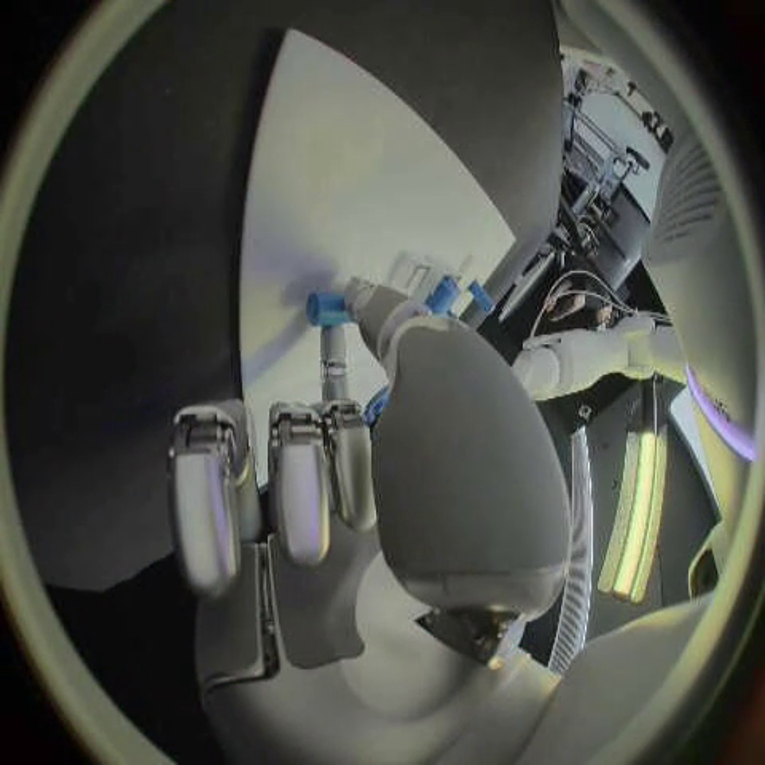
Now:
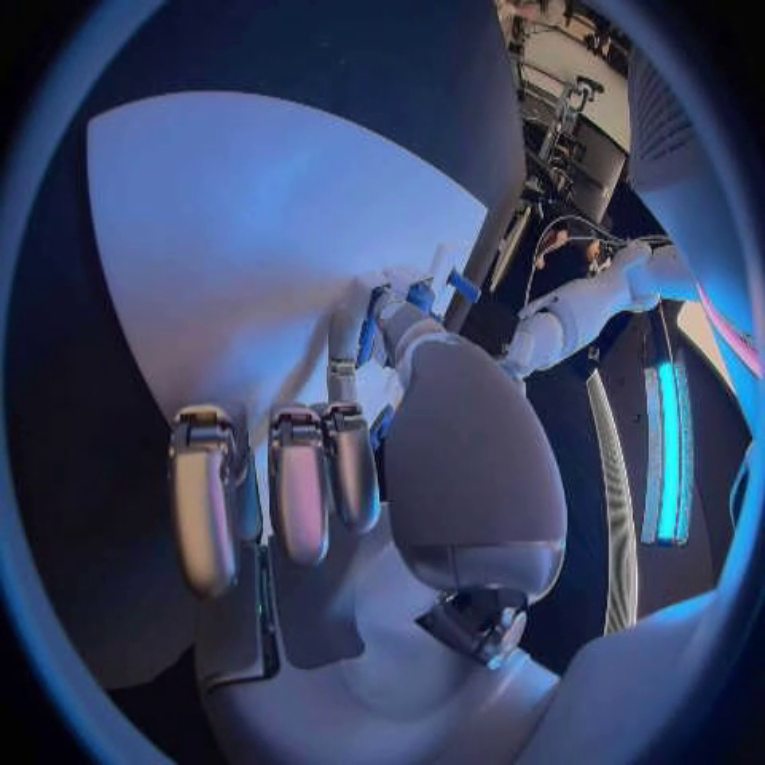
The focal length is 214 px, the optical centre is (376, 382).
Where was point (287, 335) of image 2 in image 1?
[346, 273]
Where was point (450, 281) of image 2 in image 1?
[470, 289]
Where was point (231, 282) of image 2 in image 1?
[328, 210]
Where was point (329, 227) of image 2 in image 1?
[400, 203]
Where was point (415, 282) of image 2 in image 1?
[447, 275]
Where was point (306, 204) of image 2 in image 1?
[392, 179]
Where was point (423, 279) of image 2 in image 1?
[453, 275]
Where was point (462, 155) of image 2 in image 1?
[505, 186]
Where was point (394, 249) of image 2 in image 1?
[437, 241]
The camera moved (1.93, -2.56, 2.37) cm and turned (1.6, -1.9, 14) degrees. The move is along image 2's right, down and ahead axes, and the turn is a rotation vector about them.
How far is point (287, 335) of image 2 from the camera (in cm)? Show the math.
In image 1: (346, 273)
Lens distortion: too large to triangulate
Depth by eye ≈ 10.4 cm
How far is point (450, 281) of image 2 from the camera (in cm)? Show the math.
In image 1: (470, 289)
Lens distortion: too large to triangulate
Depth by eye ≈ 24.5 cm
